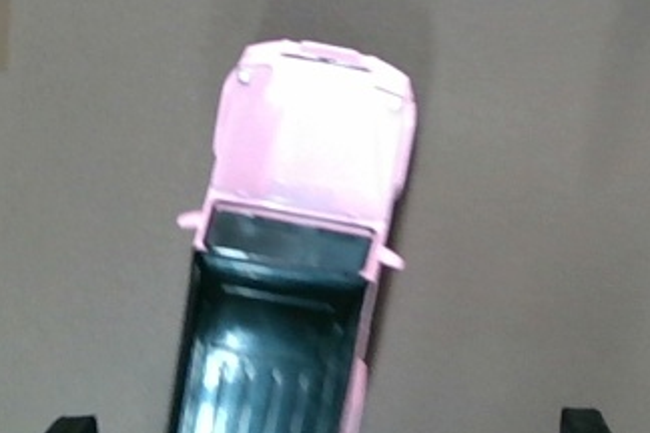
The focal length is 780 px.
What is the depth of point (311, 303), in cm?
18.7
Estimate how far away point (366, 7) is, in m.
0.223
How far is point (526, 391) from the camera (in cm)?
23.8
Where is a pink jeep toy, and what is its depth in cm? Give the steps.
Pixel: (311, 147)
Opposite edges: (192, 280), (374, 296)
Size in pixels = sqrt((374 - 192)**2 + (296 - 280)**2) = 183 px
Real size ~ 4.4 cm
Distance = focal length * real size / size in pixels = 780 * 4.4 / 183 = 18.8 cm
